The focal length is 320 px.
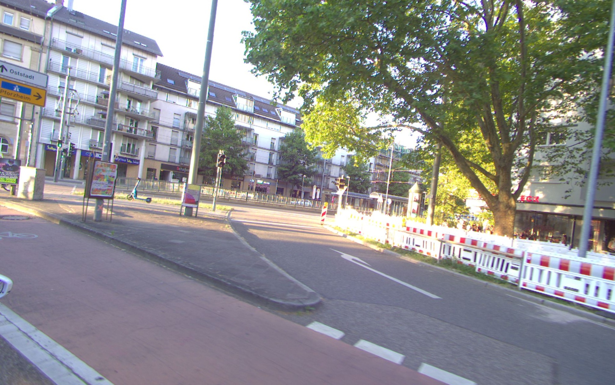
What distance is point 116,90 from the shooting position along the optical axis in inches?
323

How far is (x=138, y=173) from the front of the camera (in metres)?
49.4

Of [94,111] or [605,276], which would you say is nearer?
[605,276]

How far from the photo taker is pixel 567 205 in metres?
21.7

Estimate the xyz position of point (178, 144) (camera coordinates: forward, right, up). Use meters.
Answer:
(52.57, -21.67, 9.01)

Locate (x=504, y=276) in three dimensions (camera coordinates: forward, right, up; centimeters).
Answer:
(1050, 651, -241)

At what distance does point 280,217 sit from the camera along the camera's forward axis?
2254 centimetres

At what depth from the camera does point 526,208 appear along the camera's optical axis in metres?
23.6

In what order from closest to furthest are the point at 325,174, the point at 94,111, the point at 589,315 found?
the point at 589,315 → the point at 94,111 → the point at 325,174

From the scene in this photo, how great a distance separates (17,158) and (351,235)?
144ft

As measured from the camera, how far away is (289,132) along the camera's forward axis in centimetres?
6510

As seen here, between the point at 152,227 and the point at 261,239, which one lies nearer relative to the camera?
the point at 152,227

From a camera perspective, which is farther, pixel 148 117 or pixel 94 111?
pixel 148 117

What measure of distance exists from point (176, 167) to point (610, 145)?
53.3m

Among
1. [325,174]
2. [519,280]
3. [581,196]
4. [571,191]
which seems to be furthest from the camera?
[325,174]

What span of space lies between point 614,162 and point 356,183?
46787 mm

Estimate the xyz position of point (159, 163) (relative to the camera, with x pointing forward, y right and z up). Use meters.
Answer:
(50.98, -24.06, 5.76)

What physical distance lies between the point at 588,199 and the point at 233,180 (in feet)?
163

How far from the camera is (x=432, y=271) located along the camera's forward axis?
9346 mm

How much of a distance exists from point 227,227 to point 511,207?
13.8 m

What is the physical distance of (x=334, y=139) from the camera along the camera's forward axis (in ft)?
67.8

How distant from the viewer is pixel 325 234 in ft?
50.4

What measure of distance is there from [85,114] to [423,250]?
47154mm
